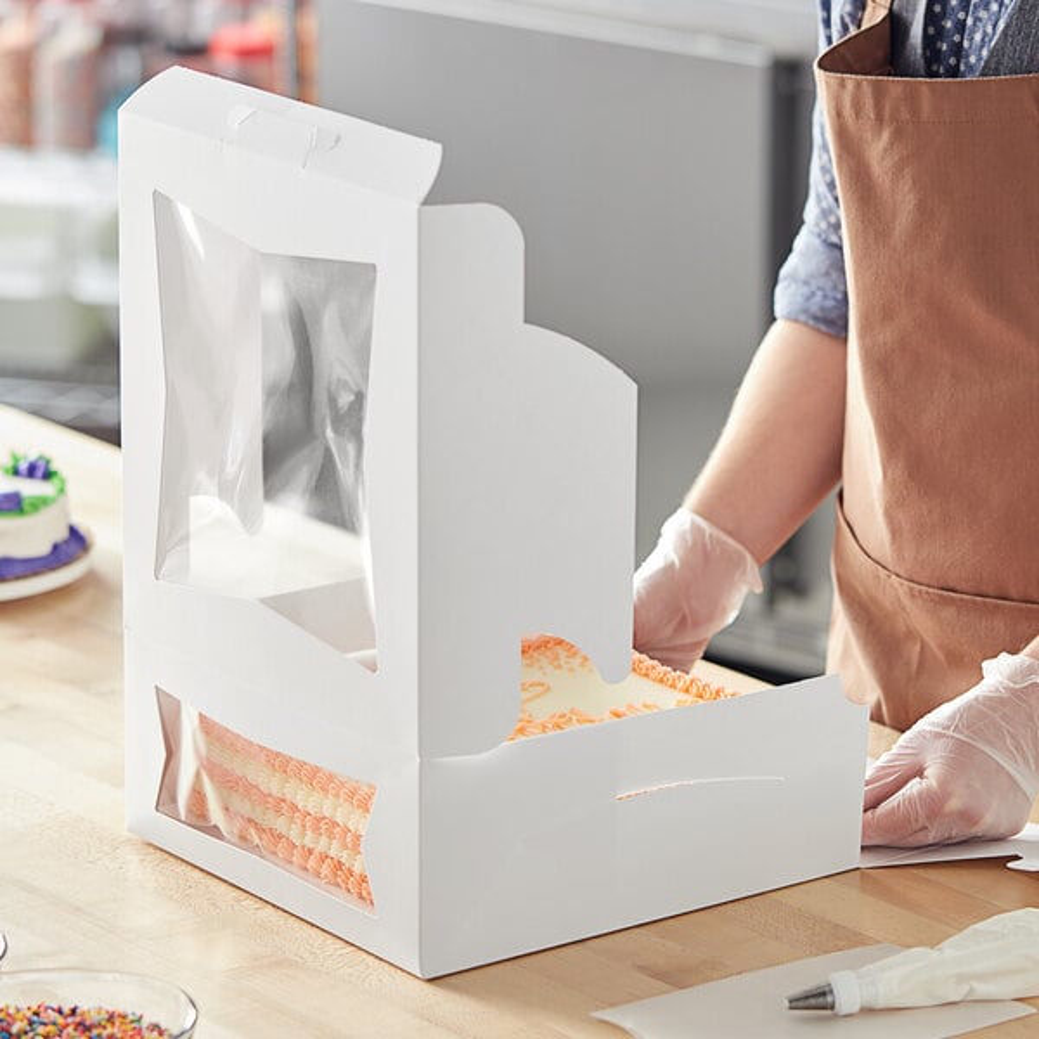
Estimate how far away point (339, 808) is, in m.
2.068
